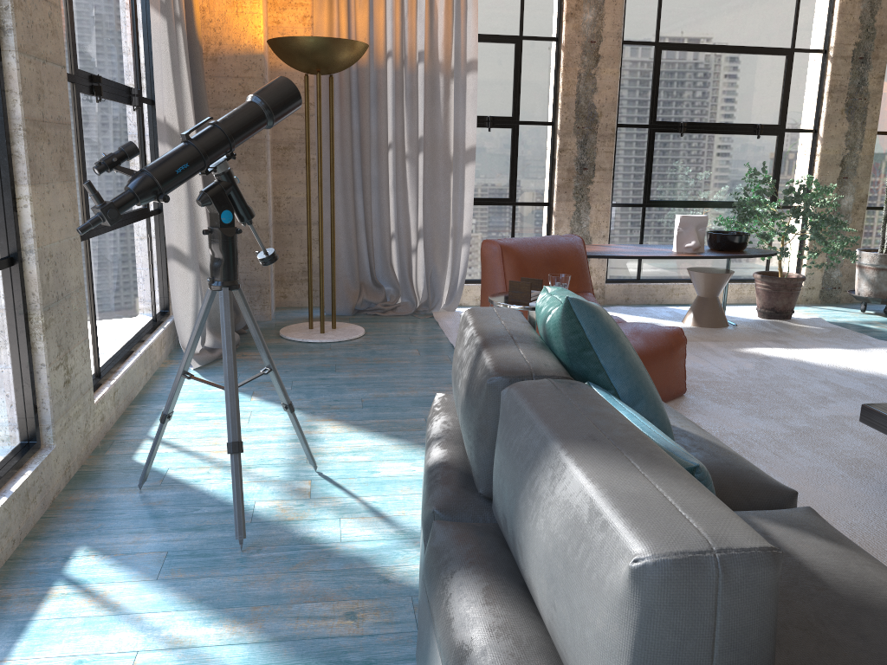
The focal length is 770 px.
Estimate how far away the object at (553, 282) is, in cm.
306.4
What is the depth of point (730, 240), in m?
5.567
